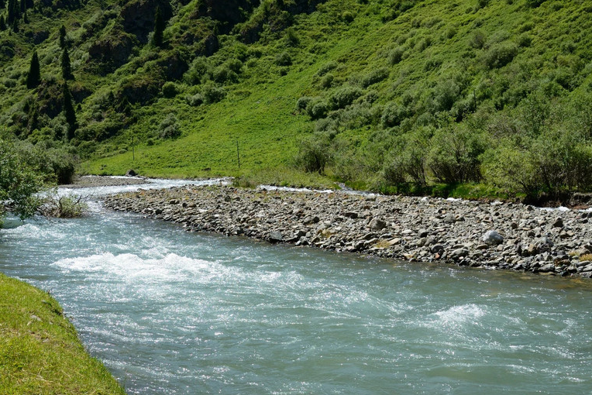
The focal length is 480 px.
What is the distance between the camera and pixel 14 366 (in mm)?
7474

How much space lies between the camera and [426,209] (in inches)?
1225

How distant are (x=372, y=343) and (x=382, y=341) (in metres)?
0.31

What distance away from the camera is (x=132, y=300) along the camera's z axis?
50.9 feet

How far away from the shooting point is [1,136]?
3165 centimetres

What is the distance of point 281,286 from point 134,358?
7.43 meters

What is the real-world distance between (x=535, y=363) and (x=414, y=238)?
13166 millimetres

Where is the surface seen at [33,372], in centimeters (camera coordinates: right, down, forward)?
(-405, 271, 742)

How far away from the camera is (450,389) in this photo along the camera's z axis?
954cm

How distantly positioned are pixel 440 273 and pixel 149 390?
13.3 metres

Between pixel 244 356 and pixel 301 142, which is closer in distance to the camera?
pixel 244 356

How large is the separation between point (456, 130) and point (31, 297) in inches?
1490

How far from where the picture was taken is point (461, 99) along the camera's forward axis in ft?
213

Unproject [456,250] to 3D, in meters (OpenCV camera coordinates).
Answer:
(7.11, 2.34, 21.66)

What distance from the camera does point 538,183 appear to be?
106 feet

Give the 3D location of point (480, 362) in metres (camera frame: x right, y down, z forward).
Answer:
(4.06, 3.62, 10.82)

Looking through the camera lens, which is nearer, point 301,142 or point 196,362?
point 196,362

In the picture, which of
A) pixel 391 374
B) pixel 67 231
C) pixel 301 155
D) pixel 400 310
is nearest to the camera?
pixel 391 374

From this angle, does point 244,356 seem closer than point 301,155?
Yes

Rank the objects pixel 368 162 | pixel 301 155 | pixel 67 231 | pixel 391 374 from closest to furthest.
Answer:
pixel 391 374 → pixel 67 231 → pixel 368 162 → pixel 301 155

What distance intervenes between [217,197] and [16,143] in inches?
1290

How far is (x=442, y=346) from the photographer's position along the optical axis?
38.6ft

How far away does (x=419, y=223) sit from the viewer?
26794mm
